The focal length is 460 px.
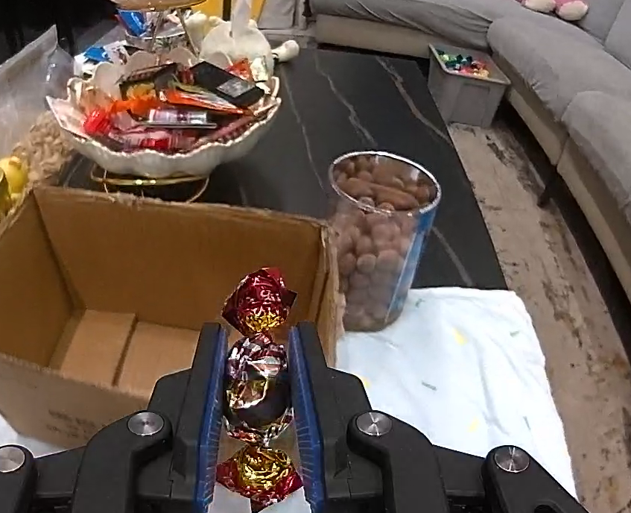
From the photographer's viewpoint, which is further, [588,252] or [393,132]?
[588,252]

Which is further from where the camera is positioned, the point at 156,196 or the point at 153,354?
the point at 156,196

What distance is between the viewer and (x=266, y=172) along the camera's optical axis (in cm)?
60.9

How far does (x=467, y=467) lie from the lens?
0.072m

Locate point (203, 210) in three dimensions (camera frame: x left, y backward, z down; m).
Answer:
(0.077, -0.311, -0.031)

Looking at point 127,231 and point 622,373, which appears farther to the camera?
point 622,373

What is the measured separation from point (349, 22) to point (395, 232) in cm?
159.6

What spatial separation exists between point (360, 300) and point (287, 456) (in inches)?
11.99

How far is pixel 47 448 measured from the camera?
30.4cm

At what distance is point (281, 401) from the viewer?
0.106 m

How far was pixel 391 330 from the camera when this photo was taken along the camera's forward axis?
44.0 centimetres

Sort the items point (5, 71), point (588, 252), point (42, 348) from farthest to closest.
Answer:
point (588, 252) → point (5, 71) → point (42, 348)

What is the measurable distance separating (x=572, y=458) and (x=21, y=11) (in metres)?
2.366

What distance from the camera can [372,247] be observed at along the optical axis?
1.240ft

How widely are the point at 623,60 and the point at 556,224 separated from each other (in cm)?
87.4

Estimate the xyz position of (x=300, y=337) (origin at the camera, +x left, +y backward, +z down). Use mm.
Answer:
(3, -109, 19)

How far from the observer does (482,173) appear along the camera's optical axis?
141.7 centimetres

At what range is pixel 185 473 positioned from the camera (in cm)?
6.6

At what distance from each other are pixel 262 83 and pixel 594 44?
1710 mm

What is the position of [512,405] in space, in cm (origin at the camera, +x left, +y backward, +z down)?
(-18.5, -38.7, 14.0)

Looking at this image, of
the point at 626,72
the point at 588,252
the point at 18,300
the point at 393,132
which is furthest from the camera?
the point at 626,72

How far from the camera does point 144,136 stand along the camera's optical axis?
464mm

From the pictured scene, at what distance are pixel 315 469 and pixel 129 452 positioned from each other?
1.20 inches
